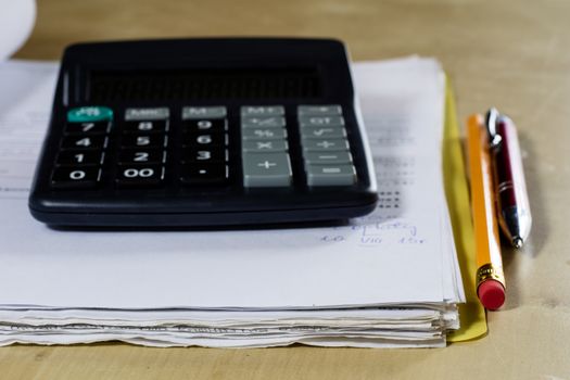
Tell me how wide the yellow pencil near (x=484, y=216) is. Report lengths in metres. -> 0.007 m.
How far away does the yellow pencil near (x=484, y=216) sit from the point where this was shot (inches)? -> 17.0 in.
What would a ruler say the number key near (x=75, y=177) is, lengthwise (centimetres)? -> 1.6 cm.
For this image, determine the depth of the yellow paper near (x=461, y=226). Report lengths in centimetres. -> 44.2 cm.
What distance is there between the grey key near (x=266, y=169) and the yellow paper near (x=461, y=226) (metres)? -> 0.070 m.
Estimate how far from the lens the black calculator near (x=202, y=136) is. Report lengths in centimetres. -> 45.0 cm.
